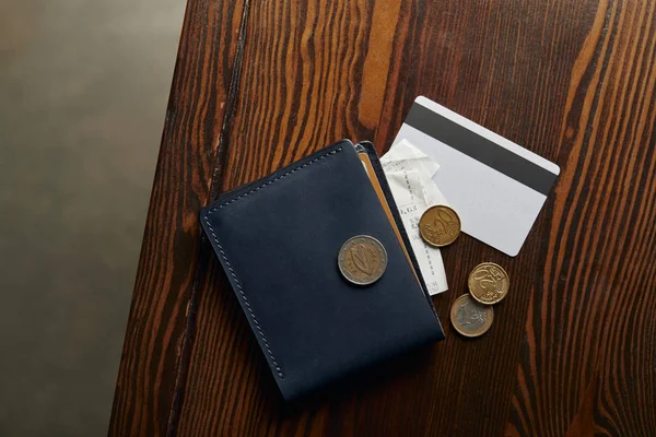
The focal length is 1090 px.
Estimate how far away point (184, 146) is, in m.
0.57
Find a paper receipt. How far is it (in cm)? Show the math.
Pixel: (414, 204)
Edges: (401, 141), (436, 293)
Size in the image = √((436 − 401)² + (293 − 141)²) = 156 px
True size ≈ 8.3 cm
Depth = focal length × true size / size in the image = 1090 × 8.3 / 156 = 58.0 cm
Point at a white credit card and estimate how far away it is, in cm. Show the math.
Pixel: (482, 175)
Edges: (412, 105), (533, 223)
Size in the image = √((533 − 412)² + (223 − 105)²) = 169 px
True size ≈ 9.1 cm
Depth = focal length × true size / size in the image = 1090 × 9.1 / 169 = 58.7 cm
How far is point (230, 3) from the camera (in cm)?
57.1
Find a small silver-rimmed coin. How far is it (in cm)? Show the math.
Pixel: (362, 260)
Edges: (356, 235), (367, 284)
Size in the image = √((367 − 356)² + (284 − 235)²) = 50 px
True size ≈ 2.6 cm
Depth = focal length × true size / size in the image = 1090 × 2.6 / 50 = 56.7 cm
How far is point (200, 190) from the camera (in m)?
0.57
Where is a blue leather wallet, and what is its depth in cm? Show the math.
Pixel: (307, 273)
Edges: (279, 170), (362, 367)
Size in the image = √((362 − 279)² + (367 − 170)²) = 214 px
True size ≈ 11.0 cm
Depth = focal length × true size / size in the image = 1090 × 11.0 / 214 = 56.0 cm
